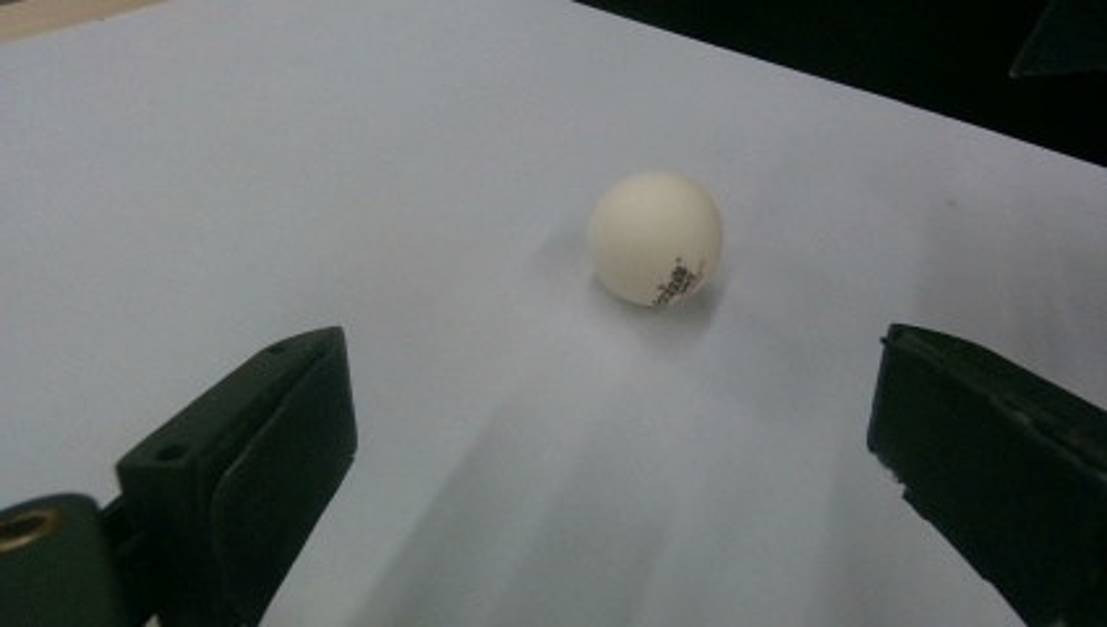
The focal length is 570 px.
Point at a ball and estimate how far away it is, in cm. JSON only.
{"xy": [656, 239], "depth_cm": 15.1}
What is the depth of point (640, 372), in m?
0.162
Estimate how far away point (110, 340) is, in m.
0.150
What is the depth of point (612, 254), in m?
0.160
